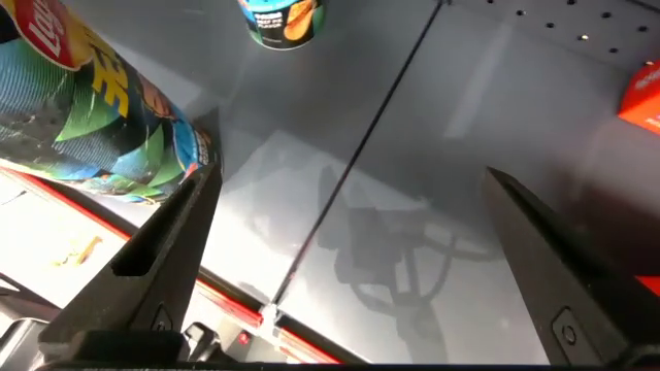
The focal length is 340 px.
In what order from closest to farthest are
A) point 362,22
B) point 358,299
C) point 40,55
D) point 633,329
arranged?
1. point 633,329
2. point 40,55
3. point 358,299
4. point 362,22

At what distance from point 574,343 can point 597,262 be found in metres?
0.019

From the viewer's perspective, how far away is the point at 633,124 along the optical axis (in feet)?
0.914

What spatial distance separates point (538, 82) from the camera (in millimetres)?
291

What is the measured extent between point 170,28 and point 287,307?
0.891 ft

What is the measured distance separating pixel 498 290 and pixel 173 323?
0.234 m

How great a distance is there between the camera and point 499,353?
234 millimetres

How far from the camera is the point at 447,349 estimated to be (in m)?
0.235

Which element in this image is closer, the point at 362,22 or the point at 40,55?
the point at 40,55

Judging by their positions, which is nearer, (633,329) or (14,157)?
(633,329)

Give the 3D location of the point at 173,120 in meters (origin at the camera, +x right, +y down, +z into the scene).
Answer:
(-0.084, -0.035, 0.183)

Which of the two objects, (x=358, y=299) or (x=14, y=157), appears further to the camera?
(x=358, y=299)

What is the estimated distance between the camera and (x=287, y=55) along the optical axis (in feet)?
0.991

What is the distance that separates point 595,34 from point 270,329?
0.343 metres

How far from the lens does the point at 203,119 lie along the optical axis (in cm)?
28.8

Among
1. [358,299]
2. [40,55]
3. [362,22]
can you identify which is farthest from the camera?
[362,22]

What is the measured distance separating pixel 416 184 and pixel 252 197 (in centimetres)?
13.1

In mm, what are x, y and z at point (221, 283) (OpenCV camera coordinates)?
(-80, 74, 252)

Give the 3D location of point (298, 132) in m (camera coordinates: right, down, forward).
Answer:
(-0.025, -0.044, 0.283)

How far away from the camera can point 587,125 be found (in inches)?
10.99

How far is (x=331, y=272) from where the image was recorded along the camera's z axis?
0.252 meters

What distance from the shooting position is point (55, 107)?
110 mm
